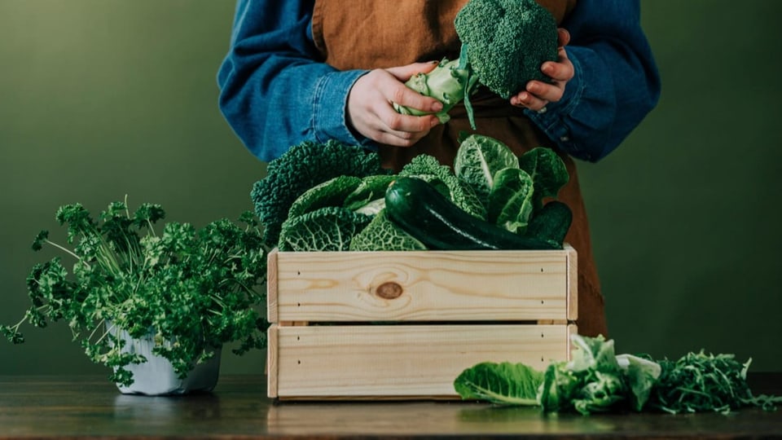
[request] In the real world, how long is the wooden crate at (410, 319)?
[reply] 1.1 ft
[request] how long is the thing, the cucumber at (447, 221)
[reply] 0.7 ft
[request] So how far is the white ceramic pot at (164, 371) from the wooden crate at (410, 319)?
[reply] 1.0 ft
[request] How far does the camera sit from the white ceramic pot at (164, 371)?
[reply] 6.1 ft
